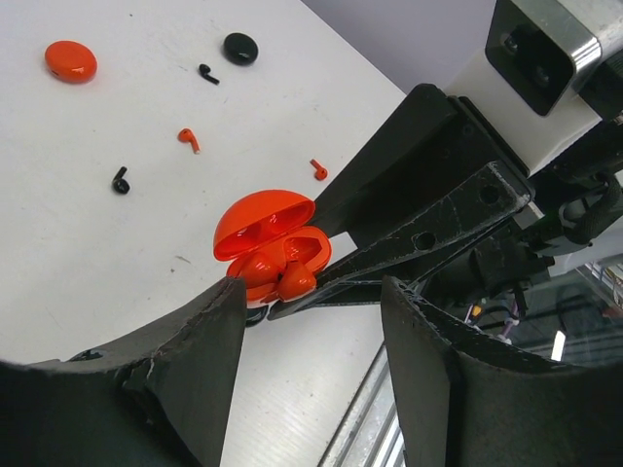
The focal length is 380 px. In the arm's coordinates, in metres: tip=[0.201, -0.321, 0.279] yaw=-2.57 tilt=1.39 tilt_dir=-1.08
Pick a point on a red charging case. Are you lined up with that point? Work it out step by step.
Red charging case: at (277, 253)
Spot straight below the gripper: (298, 295)
Error right in the picture ~ -0.011 m
Error up in the picture ~ 0.016 m
Picture right, in the arm's axes = (cos(yaw), sin(yaw)) = (cos(-2.57), sin(-2.57)) = (-0.841, -0.541)
Picture up, in the arm's axes = (-sin(yaw), cos(yaw)) = (0.541, -0.841)
Move = error right * picture right + error up * picture up = -0.011 * (-0.841, -0.541) + 0.016 * (0.541, -0.841) = (0.018, -0.008) m
Goal = tip + move = (0.201, -0.321) + (0.018, -0.008) = (0.219, -0.329) m
Distance to move = sqrt(0.018**2 + (-0.008)**2) = 0.01970 m
Lined up (within 0.02 m)? 0.01970 < 0.02, so yes
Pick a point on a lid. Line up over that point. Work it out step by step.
Lid: at (265, 214)
Spot straight below the gripper: (298, 295)
Error right in the picture ~ -0.021 m
Error up in the picture ~ 0.024 m
Picture right, in the arm's axes = (cos(yaw), sin(yaw)) = (cos(-2.57), sin(-2.57)) = (-0.841, -0.541)
Picture up, in the arm's axes = (-sin(yaw), cos(yaw)) = (0.541, -0.841)
Move = error right * picture right + error up * picture up = -0.021 * (-0.841, -0.541) + 0.024 * (0.541, -0.841) = (0.031, -0.009) m
Goal = tip + move = (0.201, -0.321) + (0.031, -0.009) = (0.232, -0.330) m
Distance to move = sqrt(0.031**2 + (-0.009)**2) = 0.032 m
Lined up already (within 0.02 m)? 0.032 >= 0.02, so no
